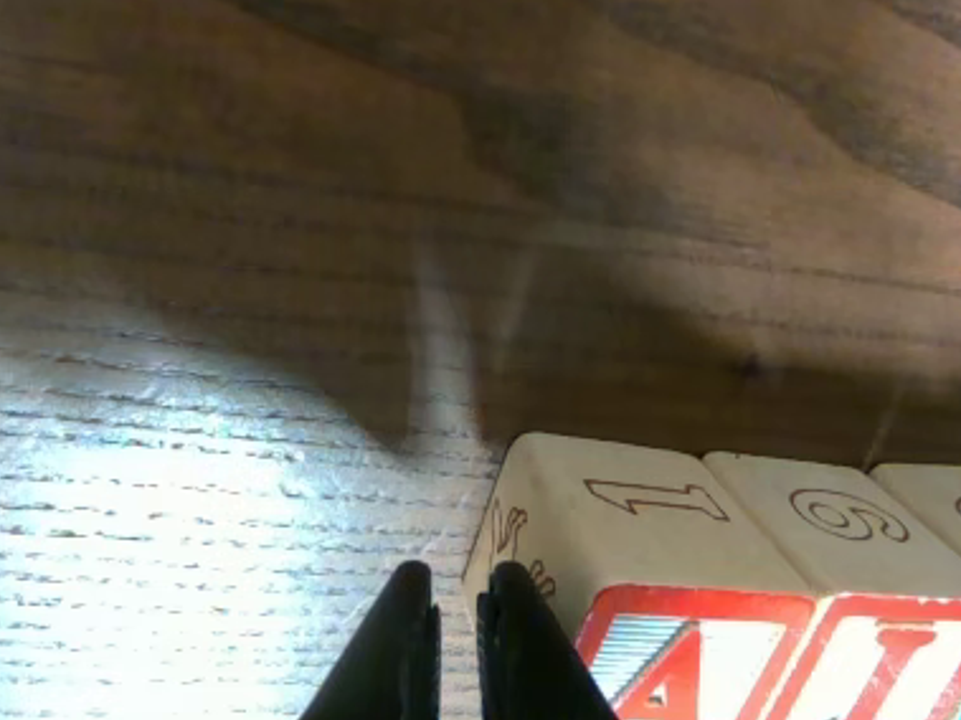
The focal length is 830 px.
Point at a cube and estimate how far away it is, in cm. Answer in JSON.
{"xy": [668, 584], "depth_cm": 8.8}
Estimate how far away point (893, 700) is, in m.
0.10
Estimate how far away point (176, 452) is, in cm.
10.1
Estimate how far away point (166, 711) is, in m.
0.12
